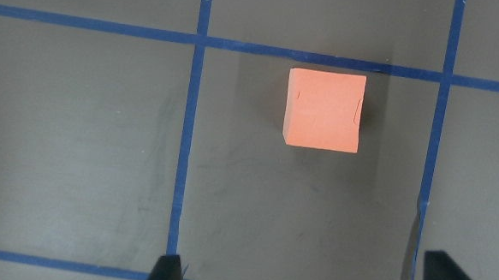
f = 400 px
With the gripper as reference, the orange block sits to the right.
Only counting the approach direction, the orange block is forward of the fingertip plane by 164 mm.
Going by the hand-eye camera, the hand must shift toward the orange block up.
